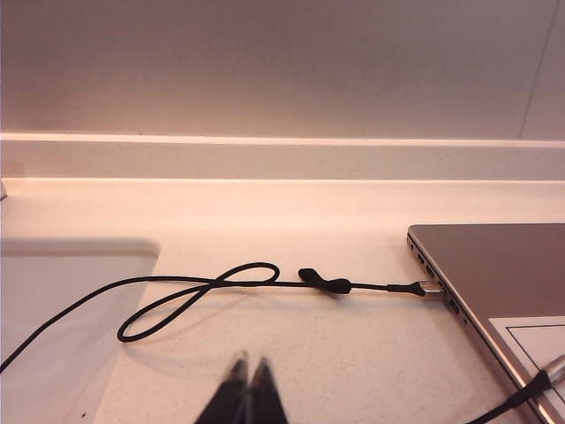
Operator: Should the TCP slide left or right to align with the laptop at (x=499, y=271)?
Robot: right
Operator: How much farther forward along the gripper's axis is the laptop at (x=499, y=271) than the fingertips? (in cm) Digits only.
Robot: 18.7
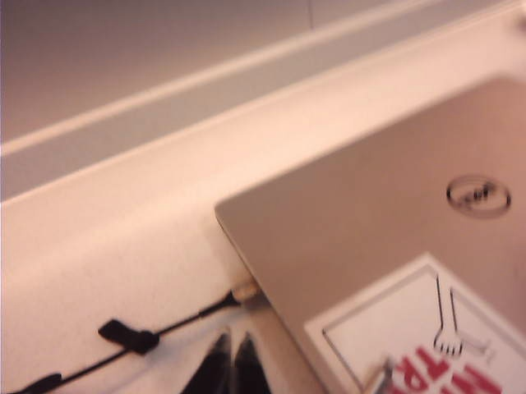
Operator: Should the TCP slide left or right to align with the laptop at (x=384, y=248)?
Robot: right
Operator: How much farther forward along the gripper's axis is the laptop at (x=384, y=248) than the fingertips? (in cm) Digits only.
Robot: 13.3
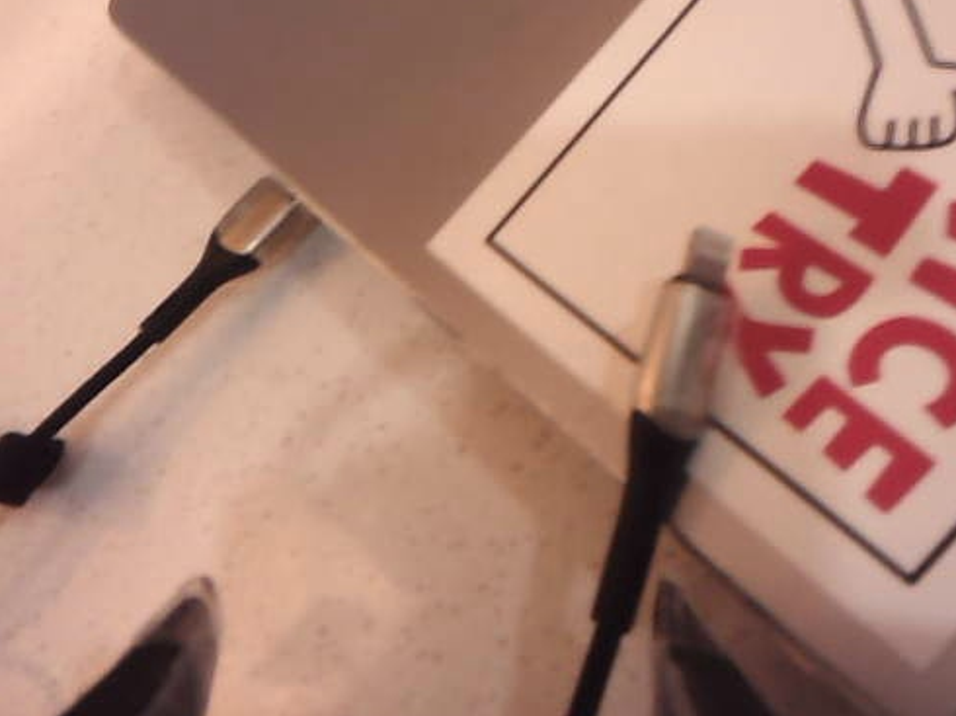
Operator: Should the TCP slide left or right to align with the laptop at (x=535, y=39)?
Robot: right
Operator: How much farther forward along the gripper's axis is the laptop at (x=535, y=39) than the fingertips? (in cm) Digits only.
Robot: 9.3
